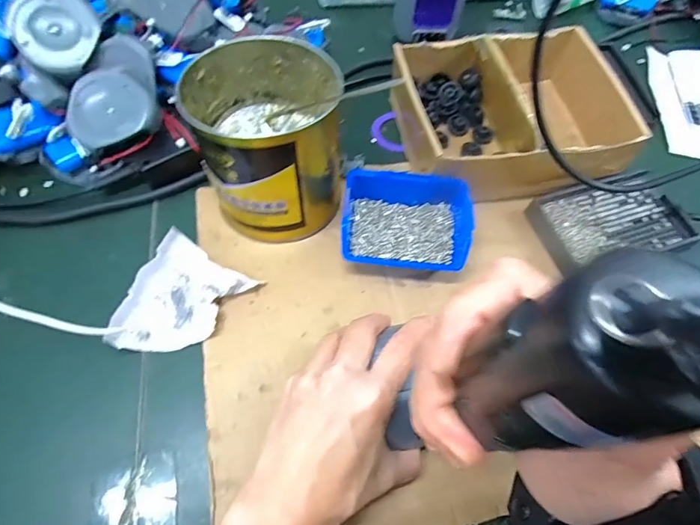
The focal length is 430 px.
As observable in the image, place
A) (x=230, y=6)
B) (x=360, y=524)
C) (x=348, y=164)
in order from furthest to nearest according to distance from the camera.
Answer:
1. (x=230, y=6)
2. (x=348, y=164)
3. (x=360, y=524)

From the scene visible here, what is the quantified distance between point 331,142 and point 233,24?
0.882 ft

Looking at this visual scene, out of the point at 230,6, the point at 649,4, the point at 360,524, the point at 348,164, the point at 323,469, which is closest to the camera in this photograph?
the point at 323,469

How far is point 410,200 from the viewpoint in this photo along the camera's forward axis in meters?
0.40

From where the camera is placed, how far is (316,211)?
387 mm

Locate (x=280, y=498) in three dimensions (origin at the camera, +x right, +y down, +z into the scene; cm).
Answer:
(-3.6, 12.2, 22.2)

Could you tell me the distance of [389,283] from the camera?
376 millimetres

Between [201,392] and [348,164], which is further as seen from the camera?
[348,164]

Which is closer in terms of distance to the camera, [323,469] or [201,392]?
[323,469]

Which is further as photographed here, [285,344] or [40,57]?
[40,57]

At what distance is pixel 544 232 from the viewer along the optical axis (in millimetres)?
384

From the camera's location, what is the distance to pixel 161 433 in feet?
1.04

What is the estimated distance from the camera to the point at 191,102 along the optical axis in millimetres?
336

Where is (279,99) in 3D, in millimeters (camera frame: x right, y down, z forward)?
(-66, -152, 399)

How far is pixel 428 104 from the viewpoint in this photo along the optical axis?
46.5cm

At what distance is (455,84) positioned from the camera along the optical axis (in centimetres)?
47.0

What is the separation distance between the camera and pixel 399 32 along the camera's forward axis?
0.55m

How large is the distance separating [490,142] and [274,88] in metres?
0.23

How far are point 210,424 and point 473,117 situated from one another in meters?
0.40

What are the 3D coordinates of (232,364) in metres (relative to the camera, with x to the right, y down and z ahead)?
(-0.092, 0.081, 0.339)

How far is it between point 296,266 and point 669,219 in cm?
36.1

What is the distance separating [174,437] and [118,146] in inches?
10.75

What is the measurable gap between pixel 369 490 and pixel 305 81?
0.32 m
